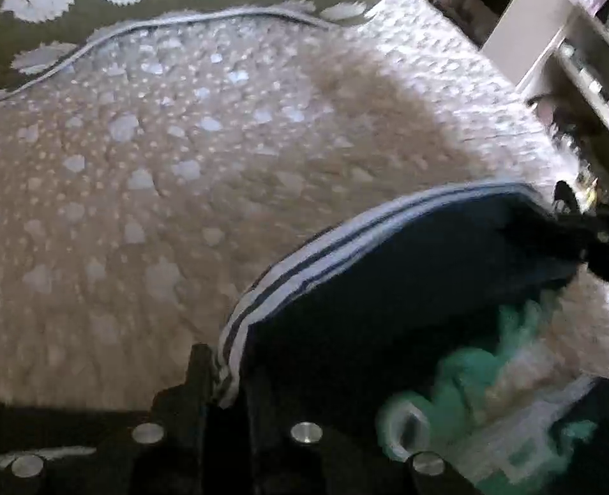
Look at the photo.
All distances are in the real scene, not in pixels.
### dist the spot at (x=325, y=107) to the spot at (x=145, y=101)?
0.13 meters

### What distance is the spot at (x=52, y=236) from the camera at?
0.16 meters

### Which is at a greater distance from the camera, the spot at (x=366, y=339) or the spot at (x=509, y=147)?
the spot at (x=509, y=147)

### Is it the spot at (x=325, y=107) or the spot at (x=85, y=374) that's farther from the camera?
the spot at (x=325, y=107)

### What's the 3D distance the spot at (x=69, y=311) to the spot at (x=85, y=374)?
0.03 meters

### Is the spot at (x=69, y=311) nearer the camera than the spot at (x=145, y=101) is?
yep

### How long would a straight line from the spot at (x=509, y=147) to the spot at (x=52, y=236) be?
0.38 meters

